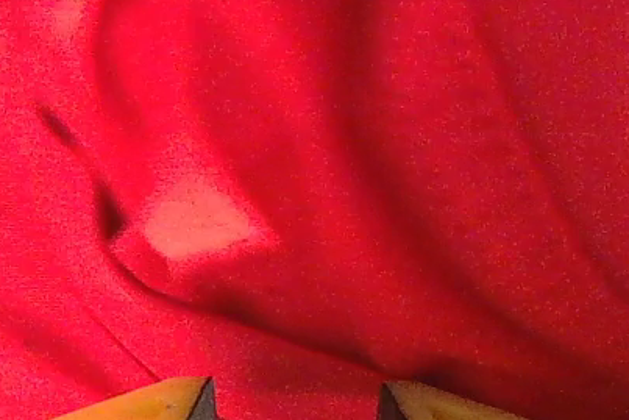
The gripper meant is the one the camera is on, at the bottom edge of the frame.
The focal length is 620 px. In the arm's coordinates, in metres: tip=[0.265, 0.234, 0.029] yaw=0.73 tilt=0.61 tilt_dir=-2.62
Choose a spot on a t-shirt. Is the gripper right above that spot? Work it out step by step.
T-shirt: at (133, 127)
Where the gripper would land: (331, 374)
Error right in the image ≈ -0.032 m
Error up in the image ≈ 0.039 m
Image right, in the arm's axes = (cos(yaw), sin(yaw)) = (cos(0.73), sin(0.73)) = (0.745, 0.667)
Image up, in the arm's axes = (-sin(yaw), cos(yaw)) = (-0.667, 0.745)
Move = error right × image right + error up × image up = -0.032 × (0.745, 0.667) + 0.039 × (-0.667, 0.745) = (-0.050, 0.008) m
New position = tip + move = (0.265, 0.234) + (-0.050, 0.008) = (0.215, 0.242) m
Distance to move = √((-0.050)² + 0.008²) = 0.051 m
Lined up (within 0.02 m)? 0.051 ≥ 0.02, so no
